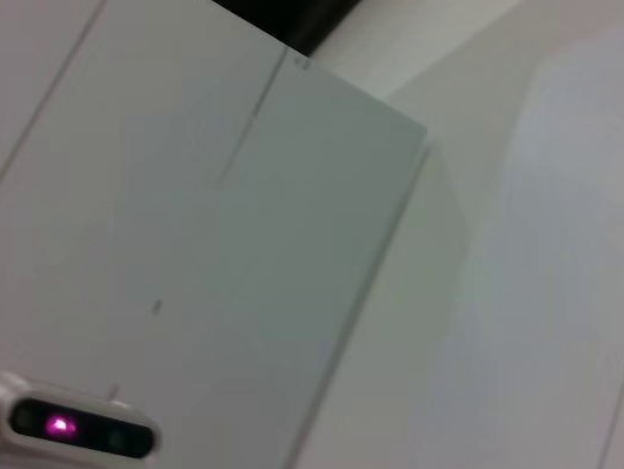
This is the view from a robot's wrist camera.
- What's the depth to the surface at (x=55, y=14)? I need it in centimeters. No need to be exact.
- 150 cm
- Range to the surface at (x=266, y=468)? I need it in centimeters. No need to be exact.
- 143 cm
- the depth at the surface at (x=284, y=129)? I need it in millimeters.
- 1568 mm
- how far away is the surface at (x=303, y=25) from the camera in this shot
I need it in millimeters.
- 3633 mm
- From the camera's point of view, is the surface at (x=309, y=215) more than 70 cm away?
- yes
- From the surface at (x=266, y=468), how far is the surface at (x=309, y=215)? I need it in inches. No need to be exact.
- 21 in
